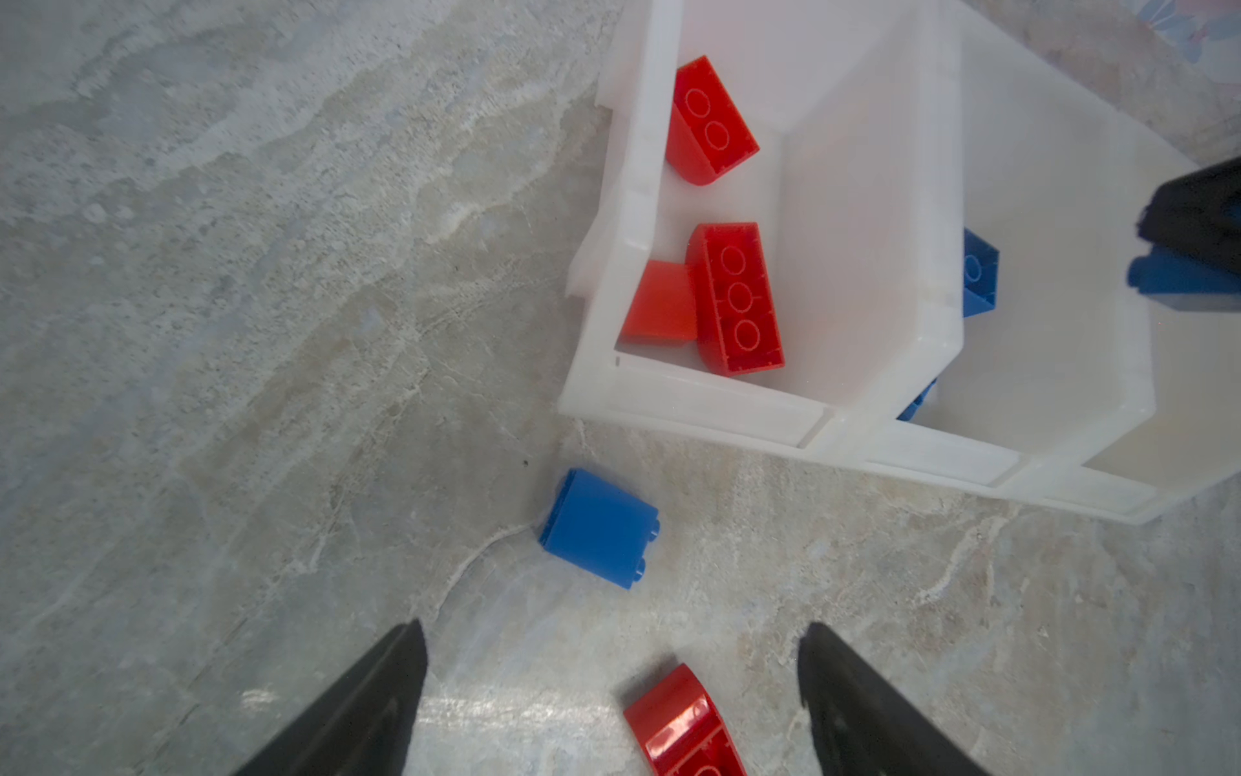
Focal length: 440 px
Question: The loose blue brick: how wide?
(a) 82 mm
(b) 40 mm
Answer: (b)

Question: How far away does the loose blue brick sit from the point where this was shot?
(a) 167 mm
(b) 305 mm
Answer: (a)

